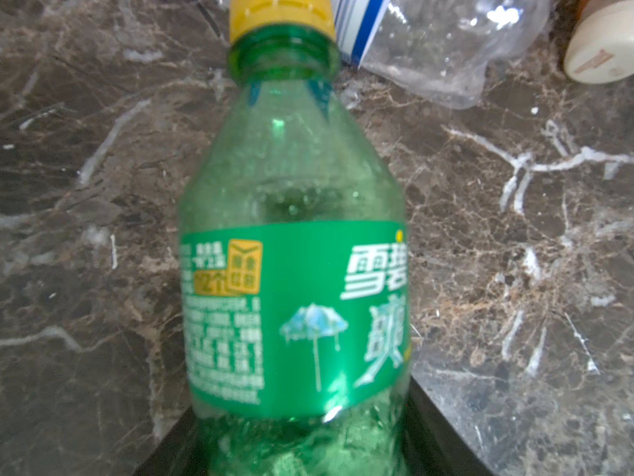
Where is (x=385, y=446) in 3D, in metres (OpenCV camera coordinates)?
(0.014, 0.041, 0.056)

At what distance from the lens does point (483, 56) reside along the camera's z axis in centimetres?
14.3

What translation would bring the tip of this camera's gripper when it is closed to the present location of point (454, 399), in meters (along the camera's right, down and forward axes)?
(0.066, 0.018, 0.030)

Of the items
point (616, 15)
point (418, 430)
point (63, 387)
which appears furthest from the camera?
point (616, 15)

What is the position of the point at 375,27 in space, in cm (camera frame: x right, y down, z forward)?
(2.4, -8.2, 11.2)

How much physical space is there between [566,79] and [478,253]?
11.0 cm

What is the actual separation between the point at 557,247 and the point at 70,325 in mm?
224

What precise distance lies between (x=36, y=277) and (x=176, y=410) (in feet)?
0.230

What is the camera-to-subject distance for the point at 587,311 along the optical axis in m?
0.142

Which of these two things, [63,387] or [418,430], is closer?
[418,430]

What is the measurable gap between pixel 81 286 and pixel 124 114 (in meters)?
0.066

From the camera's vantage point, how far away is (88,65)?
4.14 inches

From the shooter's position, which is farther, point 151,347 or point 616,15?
point 616,15

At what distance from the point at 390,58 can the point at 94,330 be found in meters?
0.170

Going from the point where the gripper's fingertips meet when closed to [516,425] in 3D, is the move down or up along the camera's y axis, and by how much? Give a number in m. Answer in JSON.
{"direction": "down", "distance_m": 0.032}

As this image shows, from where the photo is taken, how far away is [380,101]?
12.9 cm

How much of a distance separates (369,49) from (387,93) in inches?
0.86

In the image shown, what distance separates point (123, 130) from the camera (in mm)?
106

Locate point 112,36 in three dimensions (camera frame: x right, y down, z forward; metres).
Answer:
(-0.085, -0.078, 0.108)

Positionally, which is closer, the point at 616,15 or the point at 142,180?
the point at 142,180

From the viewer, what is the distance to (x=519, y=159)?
0.465 ft

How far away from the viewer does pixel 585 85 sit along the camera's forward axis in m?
0.155

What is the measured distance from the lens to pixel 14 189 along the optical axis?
9.7 centimetres

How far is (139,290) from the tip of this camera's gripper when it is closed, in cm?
7.4

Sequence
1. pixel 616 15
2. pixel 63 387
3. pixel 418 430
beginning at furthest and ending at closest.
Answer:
pixel 616 15
pixel 63 387
pixel 418 430

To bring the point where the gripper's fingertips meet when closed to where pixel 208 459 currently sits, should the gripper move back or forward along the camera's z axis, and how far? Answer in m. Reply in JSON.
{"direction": "back", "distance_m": 0.035}

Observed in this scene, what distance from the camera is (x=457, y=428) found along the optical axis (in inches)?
4.84
